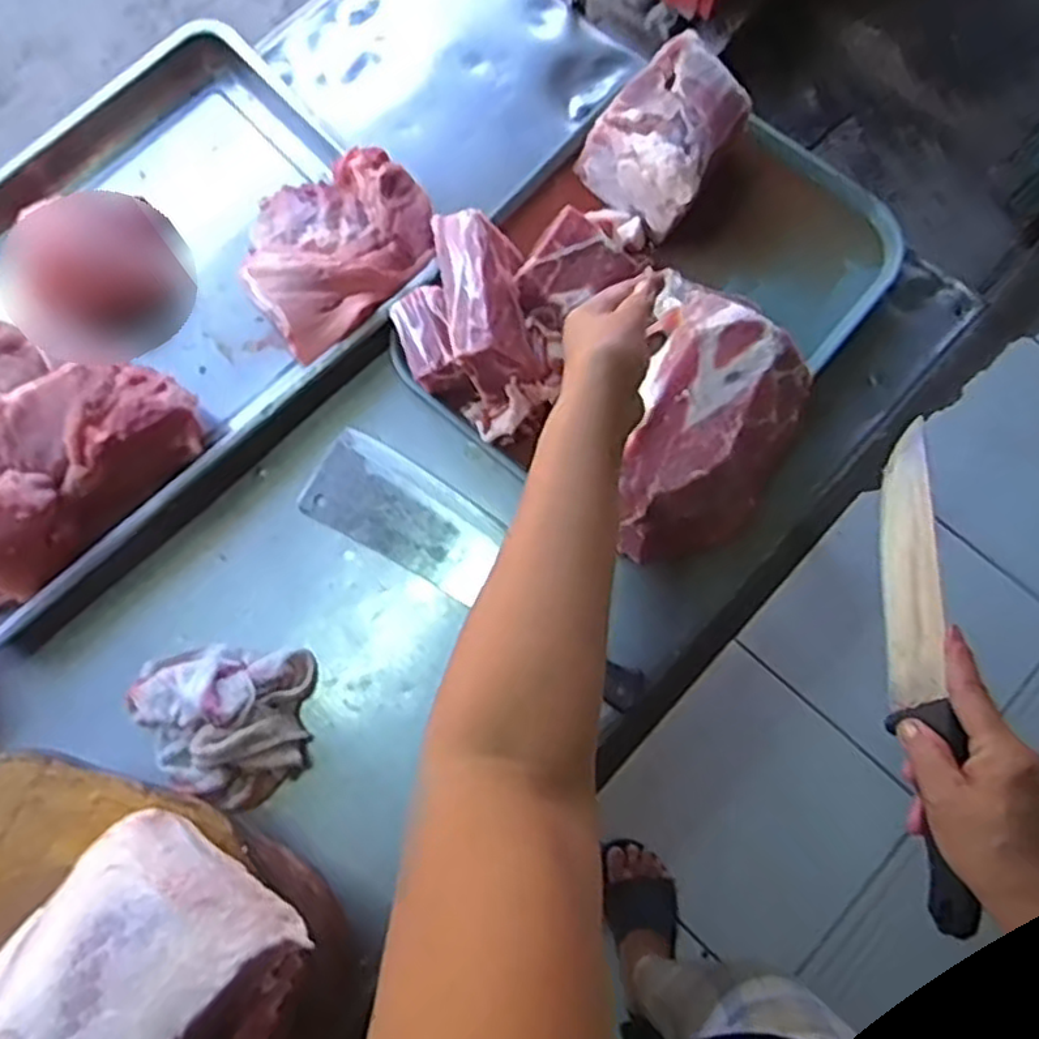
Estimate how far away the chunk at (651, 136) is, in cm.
76.9
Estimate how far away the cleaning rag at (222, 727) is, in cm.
70.4
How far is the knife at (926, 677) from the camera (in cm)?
53.9
